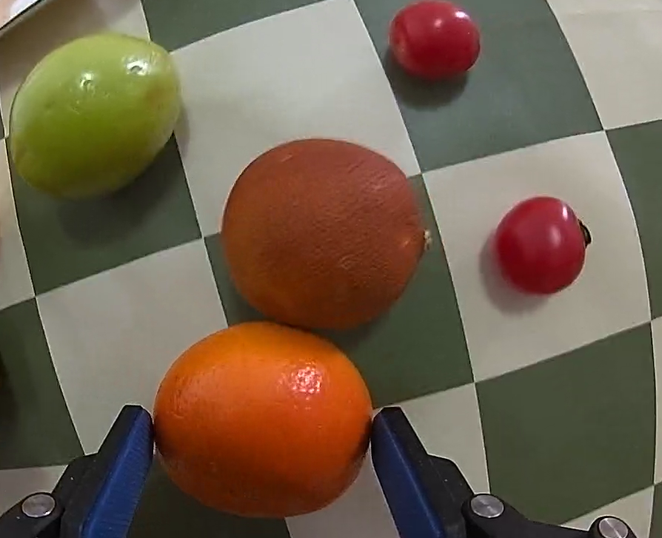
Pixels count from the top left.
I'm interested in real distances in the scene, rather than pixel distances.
**Question:** How far does pixel 338,23 sit from pixel 497,419? Answer in a sentence.
**Answer:** Between pixel 497,419 and pixel 338,23, the distance is 6.0 inches.

**Question:** Which of these two is further from the camera: the round orange located at 261,417, pixel 338,23? Answer in a sentence.
**Answer:** From the camera's viewpoint, the farther of the round orange located at 261,417 and pixel 338,23 is pixel 338,23.

**Question:** Is pixel 495,454 nearer the camera than pixel 183,470, or is it the reverse? Answer in a sentence.
**Answer:** Between pixel 183,470 and pixel 495,454, the nearer to the camera turns out to be pixel 183,470.

**Question:** Is pixel 179,352 nearer than 9 inches to the camera or not? Reply YES or NO.
**Answer:** YES

**Question:** how far the round orange located at 261,417 from pixel 637,222
Answer in a sentence.
**Answer:** The real-world distance between the round orange located at 261,417 and pixel 637,222 is approximately 5.9 inches.

**Question:** What's the distance from my viewpoint to pixel 497,419? Answer in a sentence.
**Answer:** From where the picture was taken, pixel 497,419 is about 5.9 inches away.

**Question:** Work out how far pixel 637,222 is from the camera's viewpoint. Answer in a sentence.
**Answer:** The distance between the lens and pixel 637,222 is 5.7 inches.

